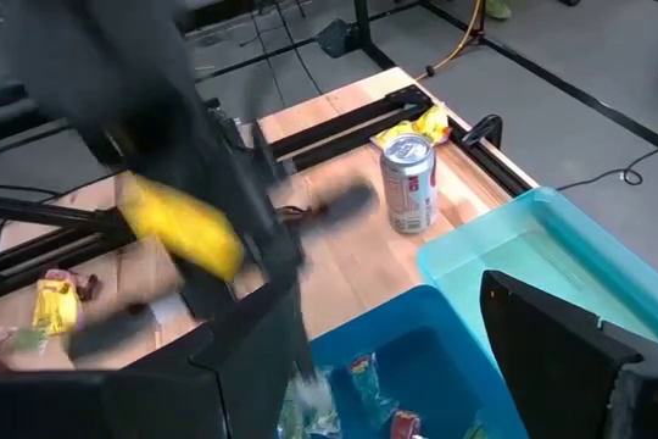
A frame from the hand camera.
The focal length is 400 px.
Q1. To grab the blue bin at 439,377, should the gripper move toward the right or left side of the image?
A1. right

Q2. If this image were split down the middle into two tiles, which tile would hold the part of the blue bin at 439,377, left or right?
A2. right

